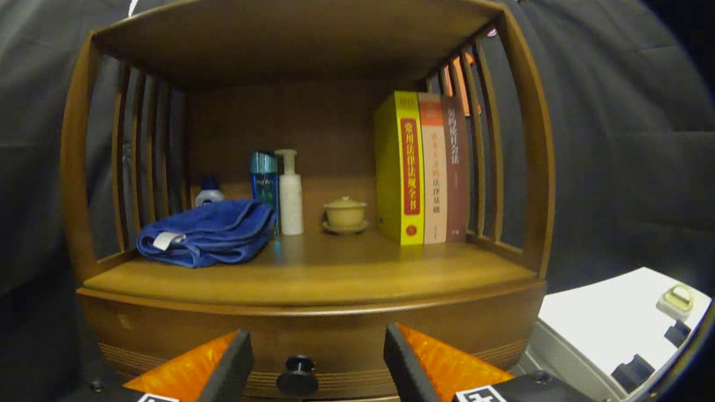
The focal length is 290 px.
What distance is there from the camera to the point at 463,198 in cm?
48.3

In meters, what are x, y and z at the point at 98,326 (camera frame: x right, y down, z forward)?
(-0.322, 0.181, 0.219)

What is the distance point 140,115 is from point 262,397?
56.5cm

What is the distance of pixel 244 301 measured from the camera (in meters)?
0.25

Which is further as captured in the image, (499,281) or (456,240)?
(456,240)

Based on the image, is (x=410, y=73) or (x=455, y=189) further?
(x=410, y=73)

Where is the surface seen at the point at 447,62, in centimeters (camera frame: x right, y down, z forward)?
(19.8, -33.5, 52.6)

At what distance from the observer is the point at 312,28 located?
39.0 cm

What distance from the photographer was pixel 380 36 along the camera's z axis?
0.43 meters

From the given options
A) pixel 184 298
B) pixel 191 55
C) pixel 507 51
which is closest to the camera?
pixel 184 298

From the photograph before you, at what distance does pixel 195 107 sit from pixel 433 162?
57.0 centimetres

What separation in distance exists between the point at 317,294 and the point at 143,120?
511 mm

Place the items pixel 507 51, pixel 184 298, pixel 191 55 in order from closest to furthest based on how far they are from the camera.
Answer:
pixel 184 298, pixel 507 51, pixel 191 55

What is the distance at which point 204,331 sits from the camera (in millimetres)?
237

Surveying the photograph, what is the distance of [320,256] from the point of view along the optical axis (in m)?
0.41

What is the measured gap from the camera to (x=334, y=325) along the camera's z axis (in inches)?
10.01

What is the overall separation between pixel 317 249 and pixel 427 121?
311 mm

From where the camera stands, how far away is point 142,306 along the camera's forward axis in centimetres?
22.8

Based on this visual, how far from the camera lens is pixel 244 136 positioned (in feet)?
2.01

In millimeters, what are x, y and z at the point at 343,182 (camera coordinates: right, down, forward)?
(-29, -48, 632)

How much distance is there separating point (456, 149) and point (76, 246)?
0.61 metres

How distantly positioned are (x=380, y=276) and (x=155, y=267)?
31.2 centimetres

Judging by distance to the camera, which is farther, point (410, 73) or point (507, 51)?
point (410, 73)
